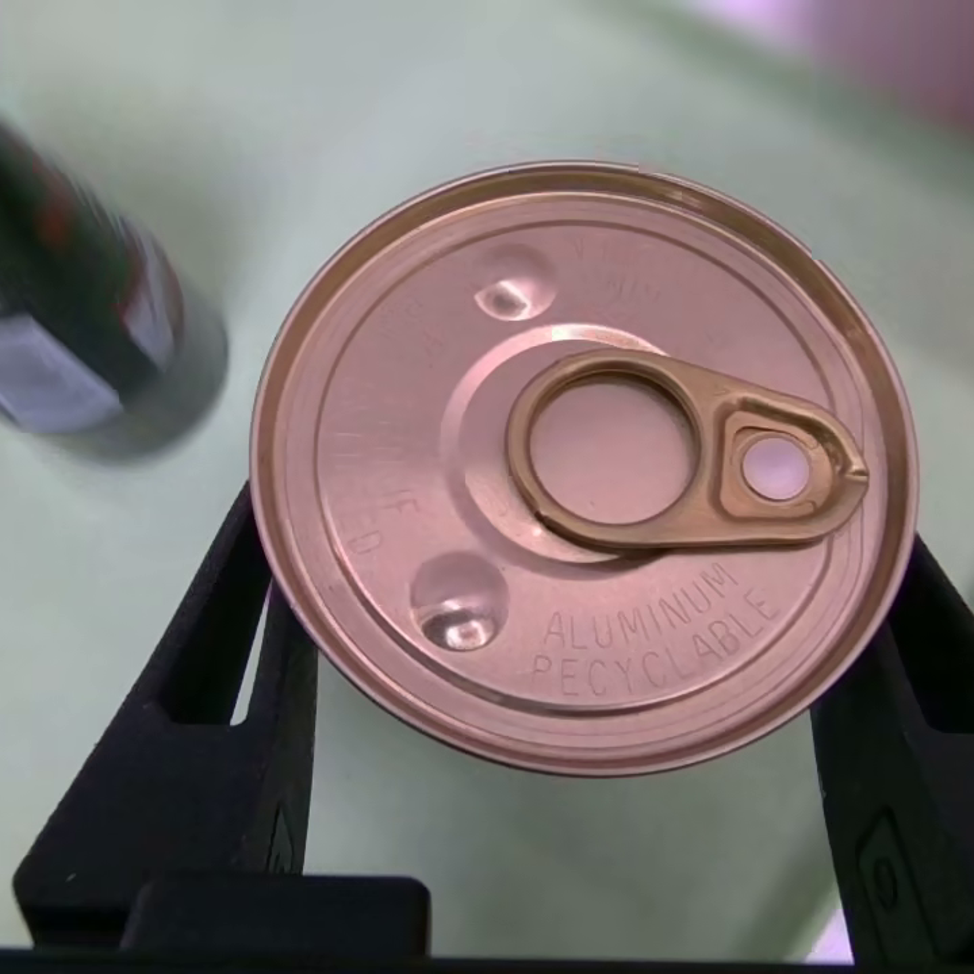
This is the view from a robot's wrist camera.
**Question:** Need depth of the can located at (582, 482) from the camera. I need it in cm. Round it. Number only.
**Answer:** 9

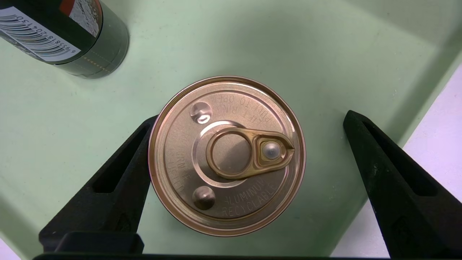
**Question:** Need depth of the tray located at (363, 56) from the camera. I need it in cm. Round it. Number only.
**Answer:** 12

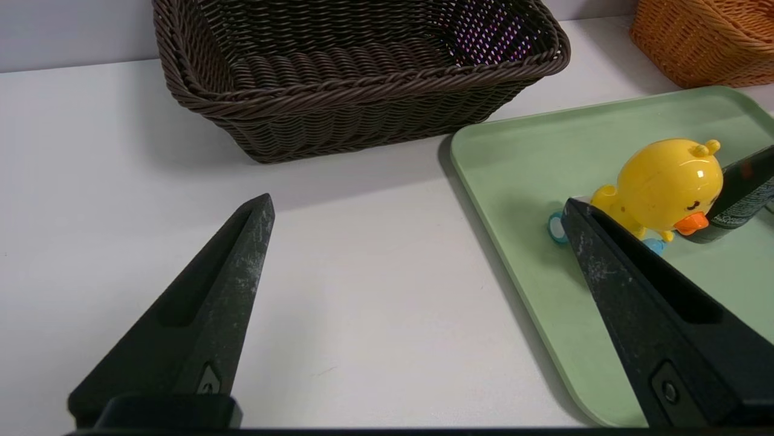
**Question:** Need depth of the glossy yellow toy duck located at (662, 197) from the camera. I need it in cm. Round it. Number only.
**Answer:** 23

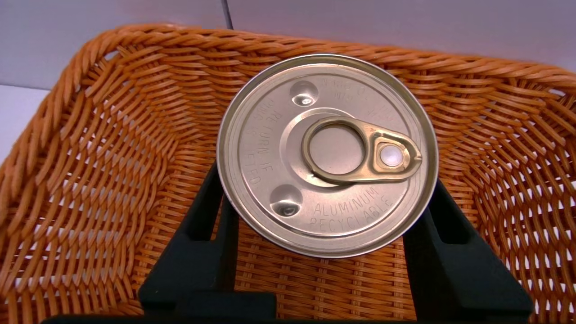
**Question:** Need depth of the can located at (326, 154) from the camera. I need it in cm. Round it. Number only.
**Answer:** 9

